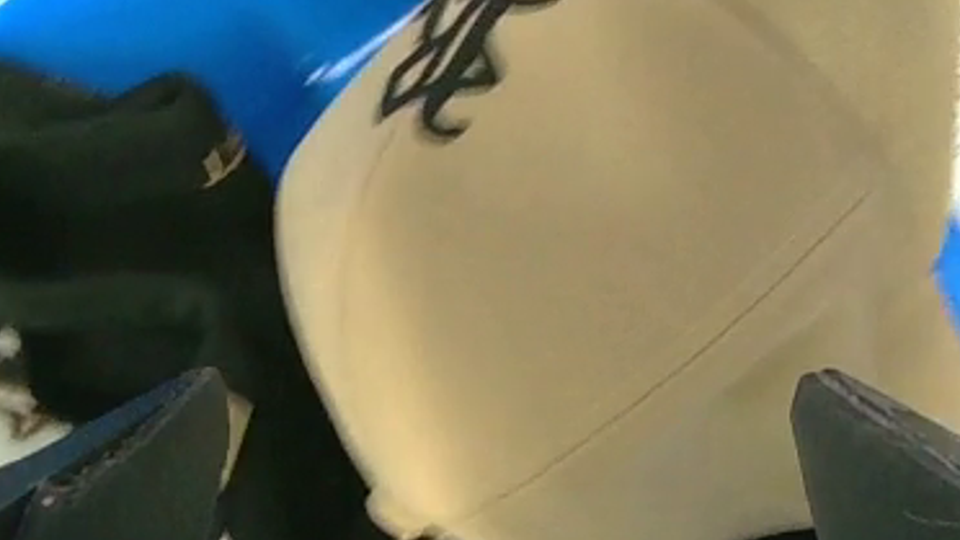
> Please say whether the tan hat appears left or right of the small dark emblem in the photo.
right
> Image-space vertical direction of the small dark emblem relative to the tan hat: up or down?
up
